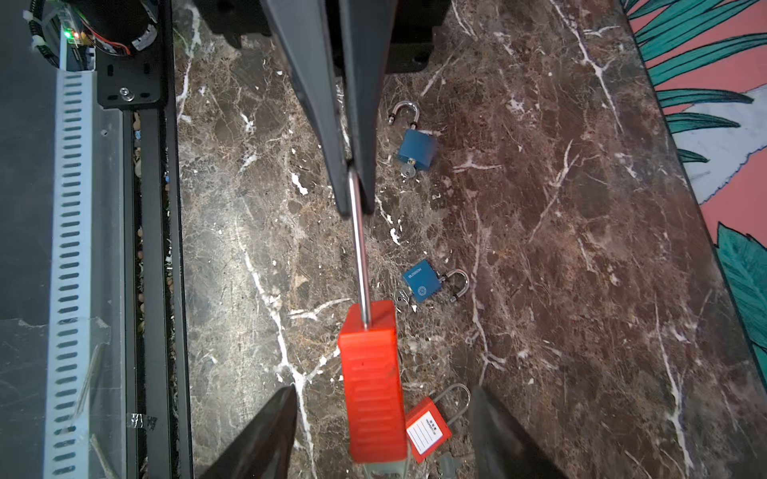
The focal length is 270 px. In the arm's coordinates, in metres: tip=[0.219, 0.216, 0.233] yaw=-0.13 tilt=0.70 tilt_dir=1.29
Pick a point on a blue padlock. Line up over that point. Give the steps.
Blue padlock: at (422, 280)
Going straight down, the gripper lands at: (377, 401)
Offset right in the picture ≈ 0.081 m
Offset up in the picture ≈ 0.063 m
Picture right, in the arm's axes = (cos(yaw), sin(yaw)) = (cos(-0.13), sin(-0.13)) = (0.992, -0.130)
Picture up, in the arm's axes = (-sin(yaw), cos(yaw)) = (0.130, 0.992)
Move = offset right × picture right + offset up × picture up = 0.081 × (0.992, -0.130) + 0.063 × (0.130, 0.992) = (0.089, 0.052) m
Target = tip + move = (0.219, 0.216) + (0.089, 0.052) = (0.308, 0.268) m
Distance to move = √(0.089² + 0.052²) = 0.103 m
Lined up to begin with (within 0.02 m)? 0.103 ≥ 0.02, so no
